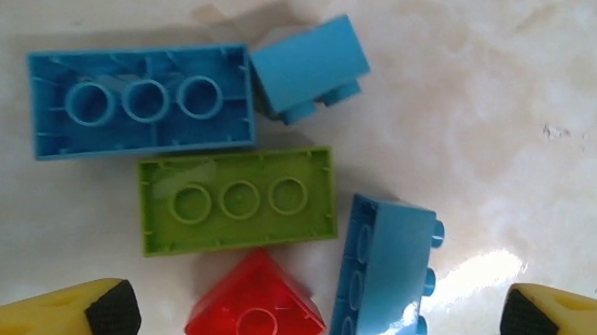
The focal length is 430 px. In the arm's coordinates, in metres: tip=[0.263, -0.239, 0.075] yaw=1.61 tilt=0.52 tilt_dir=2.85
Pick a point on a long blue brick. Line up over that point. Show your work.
Long blue brick: at (139, 101)
Spot straight below the gripper: (286, 247)
Gap right in the picture ≈ -0.048 m
Gap up in the picture ≈ 0.050 m
Picture right, in the arm's axes = (cos(yaw), sin(yaw)) = (cos(1.61), sin(1.61)) = (-0.039, 0.999)
Picture up, in the arm's axes = (-sin(yaw), cos(yaw)) = (-0.999, -0.039)
Move = gap right × picture right + gap up × picture up = -0.048 × (-0.039, 0.999) + 0.050 × (-0.999, -0.039) = (-0.048, -0.050) m
Goal = tip + move = (0.263, -0.239) + (-0.048, -0.050) = (0.215, -0.289) m
Length of the move = √((-0.048)² + (-0.050)²) = 0.069 m
Already lined up (within 0.02 m)? 0.069 ≥ 0.02, so no
